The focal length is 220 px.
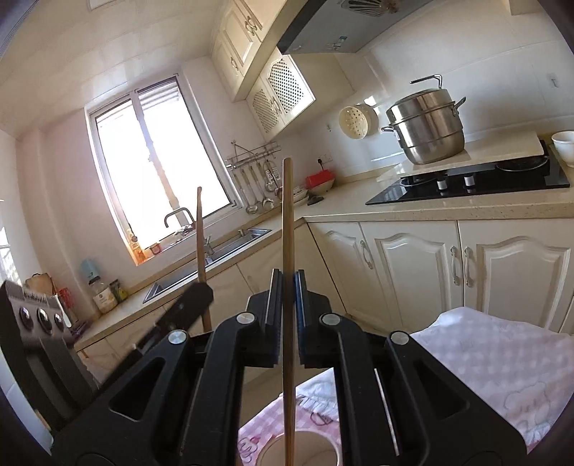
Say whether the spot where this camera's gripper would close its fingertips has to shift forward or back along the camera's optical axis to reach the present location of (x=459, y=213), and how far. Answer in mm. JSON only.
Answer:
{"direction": "forward", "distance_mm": 312}

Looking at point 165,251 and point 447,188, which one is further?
point 165,251

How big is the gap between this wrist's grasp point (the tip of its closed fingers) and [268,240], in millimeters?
978

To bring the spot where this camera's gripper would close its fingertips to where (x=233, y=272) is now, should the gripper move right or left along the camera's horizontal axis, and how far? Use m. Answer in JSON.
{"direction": "left", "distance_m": 0.270}

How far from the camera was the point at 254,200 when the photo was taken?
1.66 meters

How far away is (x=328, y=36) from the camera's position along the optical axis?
0.72 metres

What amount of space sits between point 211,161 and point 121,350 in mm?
1457

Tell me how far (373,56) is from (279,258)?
1.21 meters

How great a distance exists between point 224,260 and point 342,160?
1.08 meters

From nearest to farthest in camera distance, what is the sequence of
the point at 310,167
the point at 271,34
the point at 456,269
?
the point at 456,269
the point at 271,34
the point at 310,167

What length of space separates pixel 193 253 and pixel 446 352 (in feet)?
4.98

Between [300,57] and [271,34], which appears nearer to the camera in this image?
[271,34]

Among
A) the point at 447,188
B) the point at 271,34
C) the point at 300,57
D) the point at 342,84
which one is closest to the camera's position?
the point at 447,188

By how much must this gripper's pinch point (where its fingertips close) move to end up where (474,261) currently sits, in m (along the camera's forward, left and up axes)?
(0.314, -0.510, -0.076)

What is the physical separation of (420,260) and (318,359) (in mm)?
715

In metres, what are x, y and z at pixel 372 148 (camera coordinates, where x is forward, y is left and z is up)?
(1.267, -0.521, 0.455)

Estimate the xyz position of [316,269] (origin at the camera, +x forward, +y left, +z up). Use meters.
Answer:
(1.220, -0.154, -0.269)

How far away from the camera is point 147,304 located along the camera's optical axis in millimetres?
855

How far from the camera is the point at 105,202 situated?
1.18m

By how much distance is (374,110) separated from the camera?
1.10m

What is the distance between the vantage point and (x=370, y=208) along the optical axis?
0.79 meters

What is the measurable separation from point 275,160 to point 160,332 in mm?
1725

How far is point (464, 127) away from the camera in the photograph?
703 millimetres

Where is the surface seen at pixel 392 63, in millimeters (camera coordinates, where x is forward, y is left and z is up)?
(825, -524, 798)

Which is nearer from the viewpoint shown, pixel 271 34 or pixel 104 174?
pixel 271 34

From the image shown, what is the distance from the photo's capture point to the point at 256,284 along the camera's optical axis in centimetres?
106.9

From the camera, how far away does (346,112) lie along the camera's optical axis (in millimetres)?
1234
